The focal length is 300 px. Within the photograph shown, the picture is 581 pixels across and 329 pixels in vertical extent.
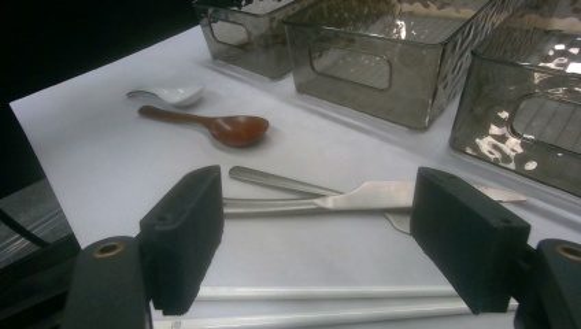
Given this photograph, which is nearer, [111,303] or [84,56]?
[111,303]

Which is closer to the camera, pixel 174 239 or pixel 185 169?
pixel 174 239

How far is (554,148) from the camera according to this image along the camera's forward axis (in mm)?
177

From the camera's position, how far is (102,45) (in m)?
1.136

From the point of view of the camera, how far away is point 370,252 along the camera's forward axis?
18.4 centimetres

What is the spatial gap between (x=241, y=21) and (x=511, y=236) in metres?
0.340

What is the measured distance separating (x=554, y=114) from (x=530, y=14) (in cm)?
14.6

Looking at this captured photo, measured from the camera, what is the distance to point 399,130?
0.261 meters

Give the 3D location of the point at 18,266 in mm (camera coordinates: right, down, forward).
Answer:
(-321, 119, 350)

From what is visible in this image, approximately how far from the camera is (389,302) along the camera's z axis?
0.533 ft

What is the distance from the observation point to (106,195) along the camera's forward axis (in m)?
0.261

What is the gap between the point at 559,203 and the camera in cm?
18.6

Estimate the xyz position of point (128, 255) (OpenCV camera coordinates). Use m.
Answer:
(-0.034, 0.019, 0.062)

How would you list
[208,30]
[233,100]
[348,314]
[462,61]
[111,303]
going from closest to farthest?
[111,303] → [348,314] → [462,61] → [233,100] → [208,30]

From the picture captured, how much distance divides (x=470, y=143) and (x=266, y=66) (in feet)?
0.768

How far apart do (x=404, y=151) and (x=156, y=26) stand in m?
1.323

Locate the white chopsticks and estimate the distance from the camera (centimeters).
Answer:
[329,292], 17.0 centimeters

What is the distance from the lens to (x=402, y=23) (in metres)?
0.426

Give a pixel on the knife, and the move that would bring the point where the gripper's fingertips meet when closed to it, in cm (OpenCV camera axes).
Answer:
[370,198], offset (4.6, 1.4, 9.1)
